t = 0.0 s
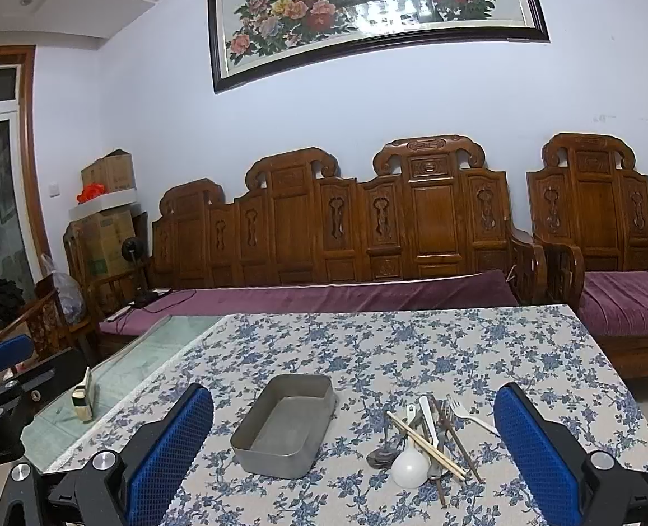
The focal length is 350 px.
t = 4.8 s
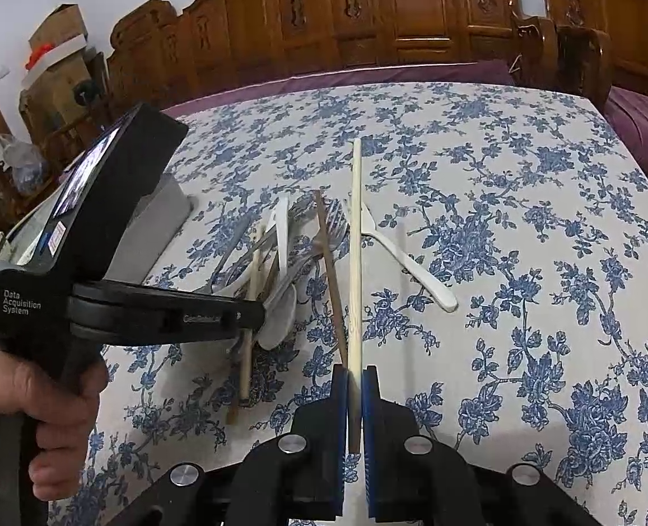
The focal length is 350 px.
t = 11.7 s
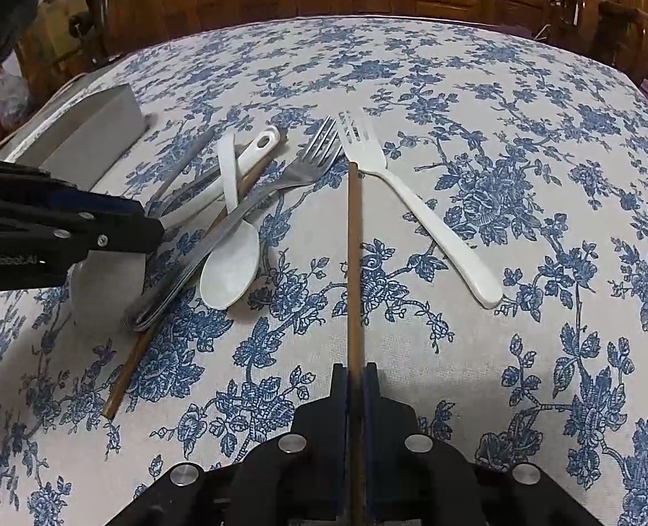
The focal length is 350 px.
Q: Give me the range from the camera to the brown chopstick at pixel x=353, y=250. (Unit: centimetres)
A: It's about 16.3 cm away.
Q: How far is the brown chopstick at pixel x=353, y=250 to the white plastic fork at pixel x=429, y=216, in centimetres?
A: My estimate is 4.2 cm.
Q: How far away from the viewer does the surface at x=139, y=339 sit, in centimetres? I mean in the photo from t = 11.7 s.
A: 15.1 cm, roughly.
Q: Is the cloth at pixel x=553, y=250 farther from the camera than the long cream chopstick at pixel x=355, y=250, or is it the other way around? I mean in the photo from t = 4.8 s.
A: The cloth, I'd say.
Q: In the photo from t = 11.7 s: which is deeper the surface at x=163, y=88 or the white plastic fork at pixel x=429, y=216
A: The surface at x=163, y=88 sits farther back.
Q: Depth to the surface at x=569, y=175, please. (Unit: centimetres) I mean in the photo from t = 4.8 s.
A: 30.2 cm.
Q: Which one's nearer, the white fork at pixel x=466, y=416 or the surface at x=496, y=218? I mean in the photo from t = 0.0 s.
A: The white fork at pixel x=466, y=416, by the look of it.
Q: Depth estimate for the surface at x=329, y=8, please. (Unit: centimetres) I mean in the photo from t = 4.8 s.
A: The depth is 105.9 cm.
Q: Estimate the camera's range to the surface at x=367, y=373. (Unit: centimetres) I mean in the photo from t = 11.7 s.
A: Maybe 11.1 cm.
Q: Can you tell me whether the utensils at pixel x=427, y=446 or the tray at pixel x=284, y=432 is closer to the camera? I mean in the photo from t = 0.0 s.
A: Going with the utensils.
